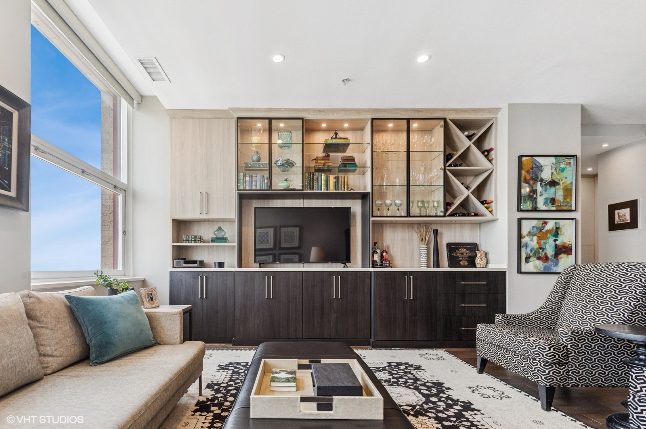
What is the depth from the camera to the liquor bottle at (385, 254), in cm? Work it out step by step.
Edge pixels: (384, 242), (385, 266)
Actual size across the view ~ 30.5 cm
Size in the image = sqrt((385 - 384)**2 + (266 - 242)**2) = 24 px
Focal length ~ 300 px
Depth = focal length * actual size / size in the image = 300 * 30.5 / 24 = 381.2 cm
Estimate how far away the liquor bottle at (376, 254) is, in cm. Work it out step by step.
Edge pixels: (375, 242), (376, 266)
Actual size across the view ~ 31.2 cm
Size in the image = sqrt((376 - 375)**2 + (266 - 242)**2) = 24 px
Depth = focal length * actual size / size in the image = 300 * 31.2 / 24 = 390.0 cm
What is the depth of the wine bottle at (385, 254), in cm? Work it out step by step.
Edge pixels: (384, 242), (385, 266)
Actual size across the view ~ 30.5 cm
Size in the image = sqrt((385 - 384)**2 + (266 - 242)**2) = 24 px
Depth = focal length * actual size / size in the image = 300 * 30.5 / 24 = 381.2 cm
